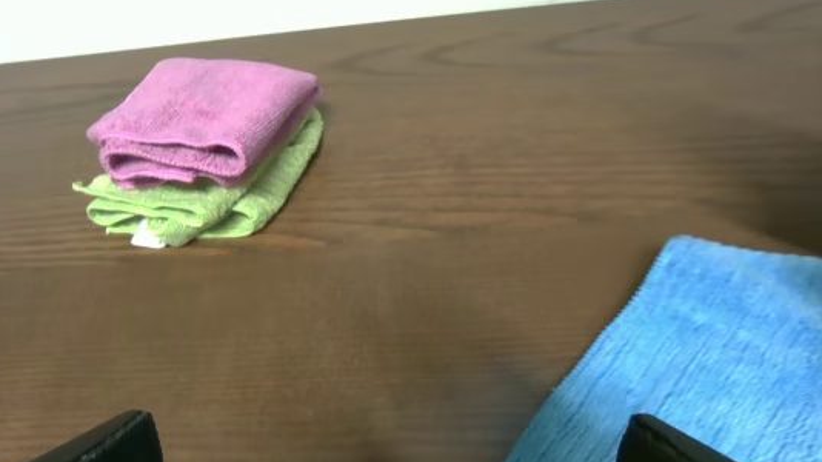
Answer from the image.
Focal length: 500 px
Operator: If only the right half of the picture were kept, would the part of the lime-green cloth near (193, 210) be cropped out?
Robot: yes
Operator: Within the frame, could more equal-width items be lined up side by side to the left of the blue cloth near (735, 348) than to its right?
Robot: yes
